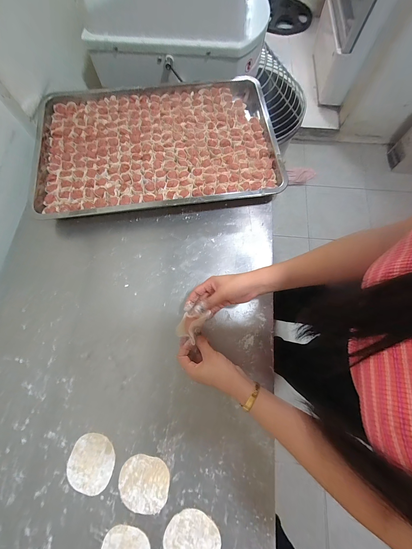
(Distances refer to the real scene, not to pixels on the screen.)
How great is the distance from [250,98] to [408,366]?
733mm

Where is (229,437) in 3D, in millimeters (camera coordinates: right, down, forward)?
(42, 296, 405)

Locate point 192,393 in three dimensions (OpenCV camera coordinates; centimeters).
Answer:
(-2.5, 22.8, 42.6)

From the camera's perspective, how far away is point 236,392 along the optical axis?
0.352 metres

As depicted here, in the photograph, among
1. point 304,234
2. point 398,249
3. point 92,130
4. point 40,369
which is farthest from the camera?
point 304,234

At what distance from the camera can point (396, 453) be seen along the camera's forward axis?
6.99 inches

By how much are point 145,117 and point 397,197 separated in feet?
5.392

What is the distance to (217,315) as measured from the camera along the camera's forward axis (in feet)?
1.537

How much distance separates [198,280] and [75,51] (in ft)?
3.368

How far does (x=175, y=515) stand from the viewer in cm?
37.2

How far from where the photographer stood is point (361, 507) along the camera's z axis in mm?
254

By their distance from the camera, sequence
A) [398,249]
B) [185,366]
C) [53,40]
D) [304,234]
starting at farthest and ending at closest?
1. [304,234]
2. [53,40]
3. [185,366]
4. [398,249]

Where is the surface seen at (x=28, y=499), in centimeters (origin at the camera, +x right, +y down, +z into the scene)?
(-30.1, 38.1, 37.8)

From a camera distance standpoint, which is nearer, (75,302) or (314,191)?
(75,302)

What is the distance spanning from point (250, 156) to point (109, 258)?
0.422 meters

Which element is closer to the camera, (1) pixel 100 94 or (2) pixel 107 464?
(2) pixel 107 464

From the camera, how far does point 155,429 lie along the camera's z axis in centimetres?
41.2

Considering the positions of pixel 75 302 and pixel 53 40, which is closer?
pixel 75 302

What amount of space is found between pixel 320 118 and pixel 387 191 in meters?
0.675

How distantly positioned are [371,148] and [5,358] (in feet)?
7.153

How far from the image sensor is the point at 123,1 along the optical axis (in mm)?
715

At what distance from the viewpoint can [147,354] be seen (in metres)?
0.450

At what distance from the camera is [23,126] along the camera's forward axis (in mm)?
591
